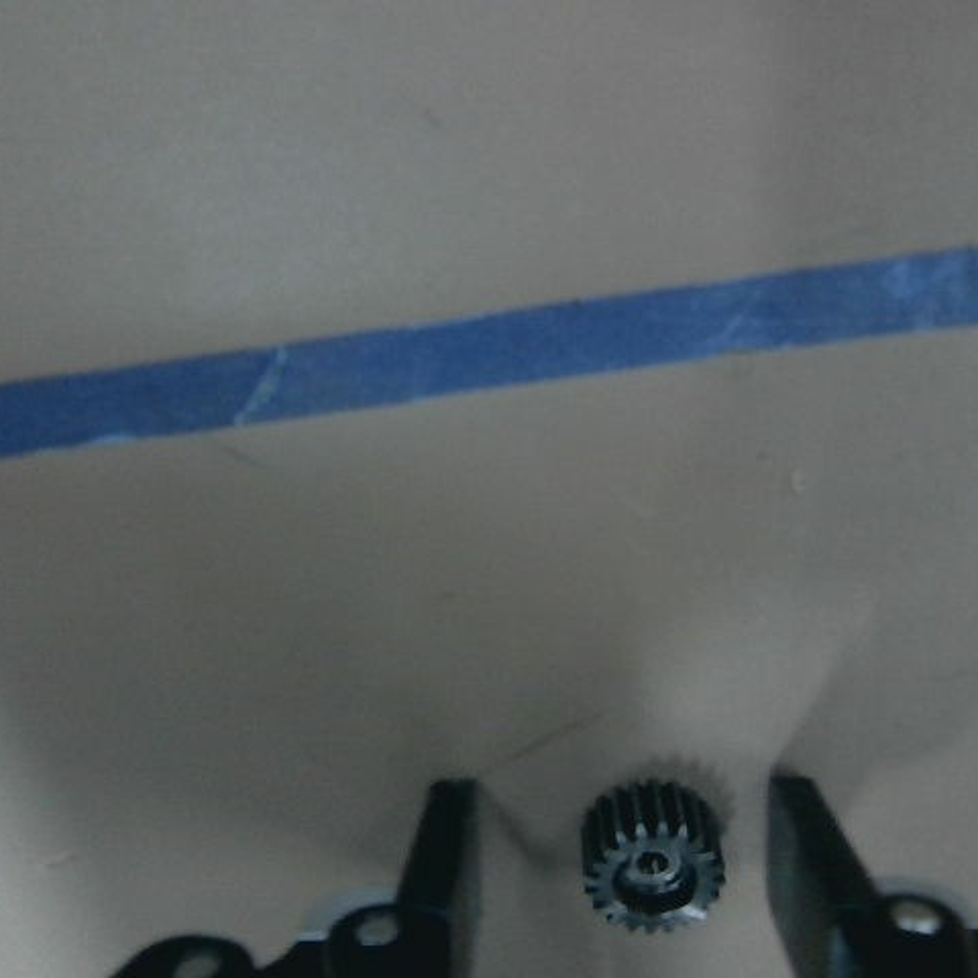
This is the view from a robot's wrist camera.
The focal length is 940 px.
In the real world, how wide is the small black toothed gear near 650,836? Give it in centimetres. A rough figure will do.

approximately 2 centimetres

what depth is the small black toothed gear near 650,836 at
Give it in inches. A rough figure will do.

approximately 6 inches

